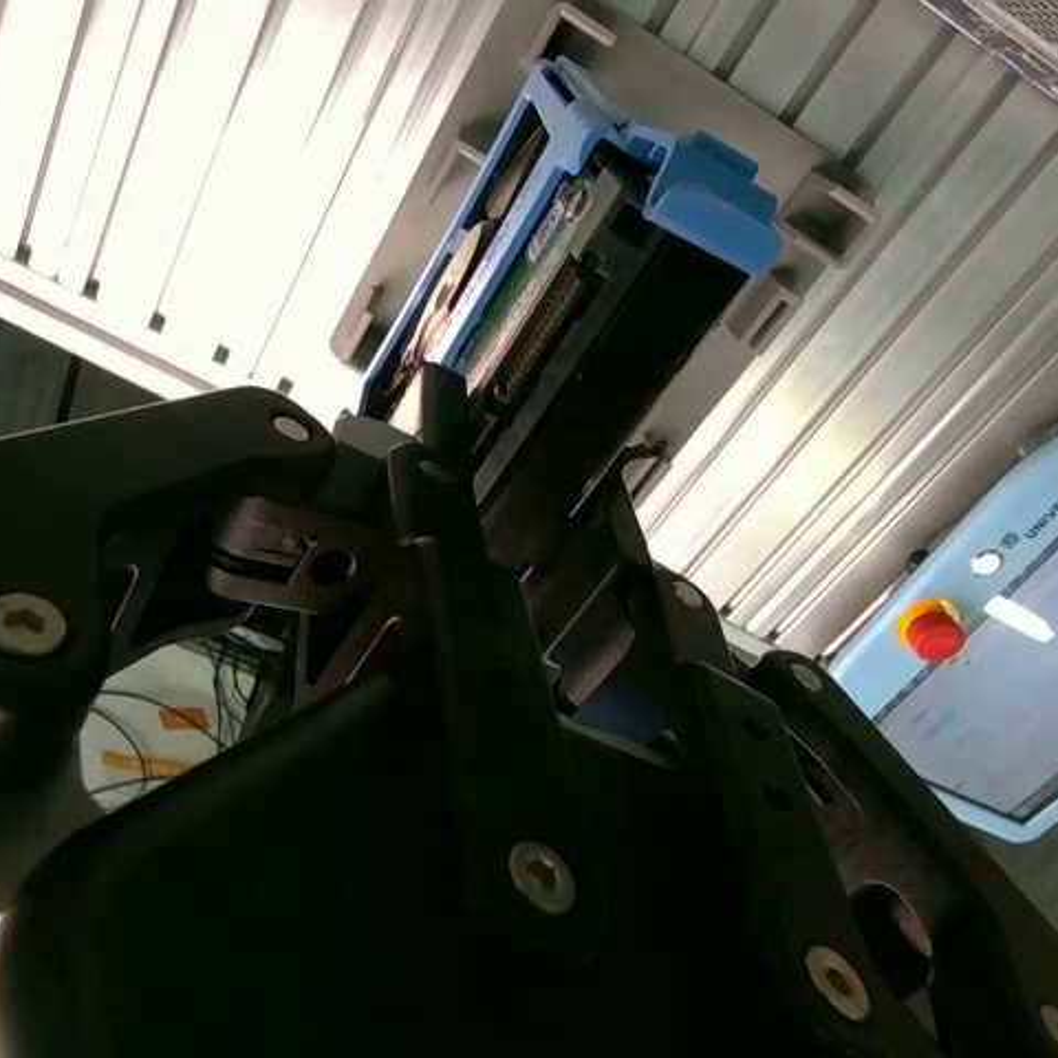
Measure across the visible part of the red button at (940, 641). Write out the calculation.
True size ~ 3.1 cm
Edges: (916, 617), (955, 656)
Size in the image = sqrt((955 - 916)**2 + (656 - 617)**2) = 55 px
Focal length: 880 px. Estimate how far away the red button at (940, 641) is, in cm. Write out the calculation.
Distance from the camera = focal length * true size / size in the image = 880 * 3.1 / 55 = 49.6 cm
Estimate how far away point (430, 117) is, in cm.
42.9
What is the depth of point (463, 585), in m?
0.097
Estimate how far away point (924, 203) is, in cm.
43.4
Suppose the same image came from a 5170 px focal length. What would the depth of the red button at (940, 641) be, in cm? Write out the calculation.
Distance from the camera = focal length * true size / size in the image = 5170 * 3.1 / 55 = 291.4 cm
